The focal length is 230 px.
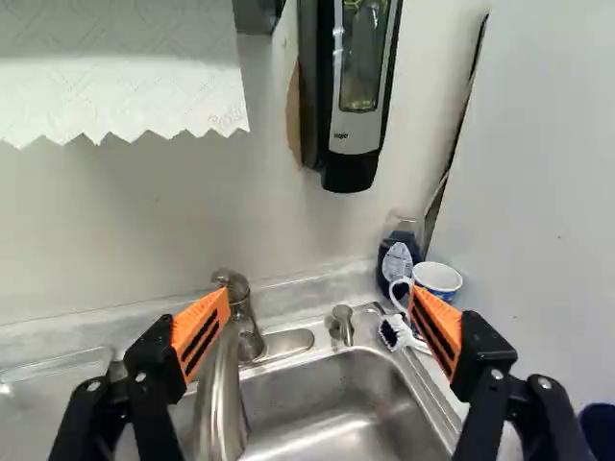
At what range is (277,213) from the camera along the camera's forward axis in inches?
17.62

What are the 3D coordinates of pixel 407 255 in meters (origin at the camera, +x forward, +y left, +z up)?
(0.475, -0.189, -0.034)

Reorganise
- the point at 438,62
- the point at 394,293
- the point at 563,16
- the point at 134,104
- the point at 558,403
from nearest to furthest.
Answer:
1. the point at 558,403
2. the point at 134,104
3. the point at 563,16
4. the point at 438,62
5. the point at 394,293

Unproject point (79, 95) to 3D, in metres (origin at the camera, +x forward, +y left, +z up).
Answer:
(0.149, 0.162, 0.098)

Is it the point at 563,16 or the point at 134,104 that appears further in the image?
the point at 563,16

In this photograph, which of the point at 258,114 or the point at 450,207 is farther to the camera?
the point at 450,207

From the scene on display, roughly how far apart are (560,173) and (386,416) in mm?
524

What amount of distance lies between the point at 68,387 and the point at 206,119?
0.56m

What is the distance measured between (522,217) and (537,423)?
32.5cm

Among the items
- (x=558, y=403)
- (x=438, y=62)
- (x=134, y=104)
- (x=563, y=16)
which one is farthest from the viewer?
(x=438, y=62)

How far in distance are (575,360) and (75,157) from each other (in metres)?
0.72

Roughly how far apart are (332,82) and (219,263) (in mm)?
374

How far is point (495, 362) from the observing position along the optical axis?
0.10 m

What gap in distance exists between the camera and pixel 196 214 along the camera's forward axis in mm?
403

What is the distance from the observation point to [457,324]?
0.423ft

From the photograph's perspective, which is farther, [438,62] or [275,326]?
[275,326]

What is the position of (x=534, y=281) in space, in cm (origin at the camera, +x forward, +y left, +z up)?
(31.7, -30.8, -6.0)

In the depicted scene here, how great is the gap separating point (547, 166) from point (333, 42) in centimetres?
30.8

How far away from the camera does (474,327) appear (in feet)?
0.40

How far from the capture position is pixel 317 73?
11.26 inches

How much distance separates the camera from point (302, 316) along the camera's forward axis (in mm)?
542

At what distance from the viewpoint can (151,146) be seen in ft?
1.09

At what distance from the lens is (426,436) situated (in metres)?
0.37
